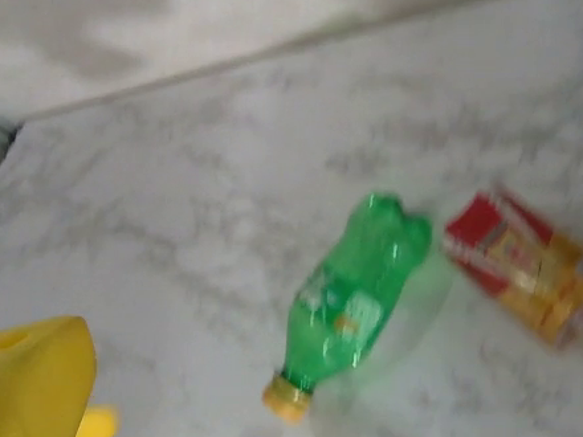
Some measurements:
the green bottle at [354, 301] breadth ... 6 cm.
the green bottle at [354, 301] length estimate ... 14 cm.
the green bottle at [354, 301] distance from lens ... 33 cm.
